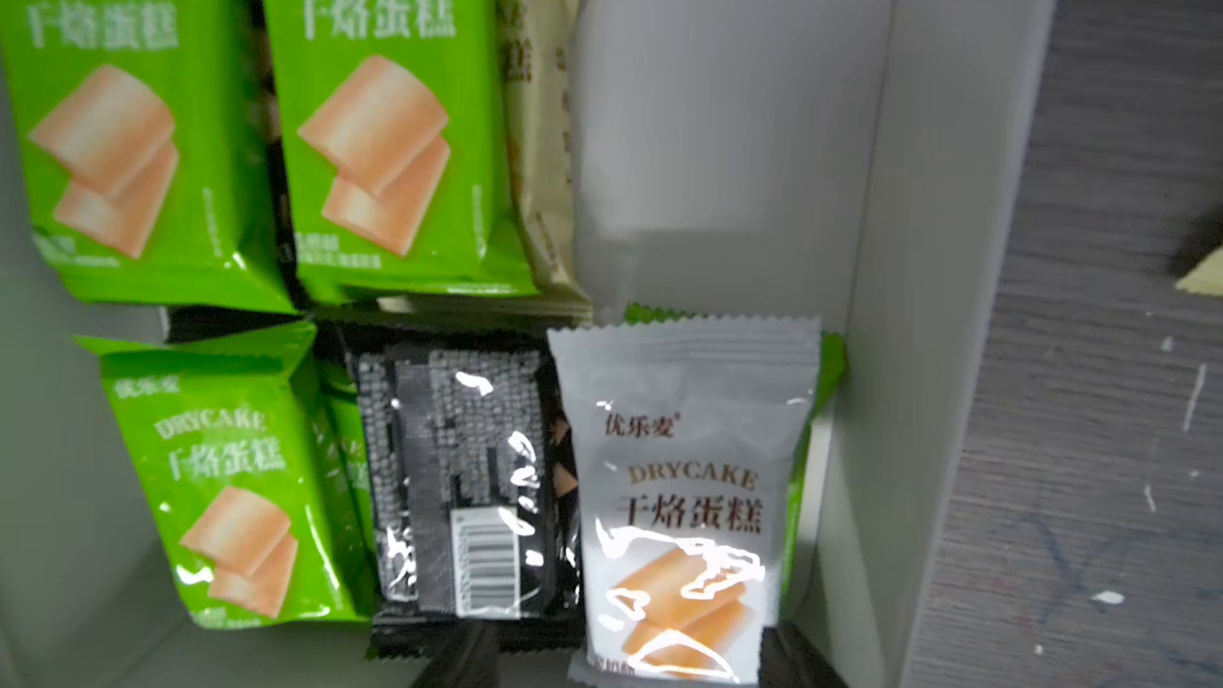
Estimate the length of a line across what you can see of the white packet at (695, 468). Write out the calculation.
Real size ≈ 7.7 cm
Edge pixels: (683, 319), (714, 681)
Apparent size = √((714 − 683)² + (681 − 319)²) = 363 px
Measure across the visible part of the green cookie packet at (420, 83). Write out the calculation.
Real size ≈ 4.1 cm
Edge pixels: (277, 101), (498, 74)
Apparent size = √((498 − 277)² + (101 − 74)²) = 223 px
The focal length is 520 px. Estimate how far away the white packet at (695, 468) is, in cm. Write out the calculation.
Depth = focal length × real size ÷ apparent size = 520 × 7.7 ÷ 363 = 11.0 cm
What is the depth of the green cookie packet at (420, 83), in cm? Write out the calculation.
Depth = focal length × real size ÷ apparent size = 520 × 4.1 ÷ 223 = 9.6 cm
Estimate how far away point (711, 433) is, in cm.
10.6
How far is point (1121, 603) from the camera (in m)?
0.144
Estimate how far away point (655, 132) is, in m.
0.122
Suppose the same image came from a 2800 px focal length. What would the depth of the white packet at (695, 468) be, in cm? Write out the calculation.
Depth = focal length × real size ÷ apparent size = 2800 × 7.7 ÷ 363 = 59.4 cm
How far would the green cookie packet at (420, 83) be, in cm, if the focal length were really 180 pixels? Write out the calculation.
Depth = focal length × real size ÷ apparent size = 180 × 4.1 ÷ 223 = 3.3 cm
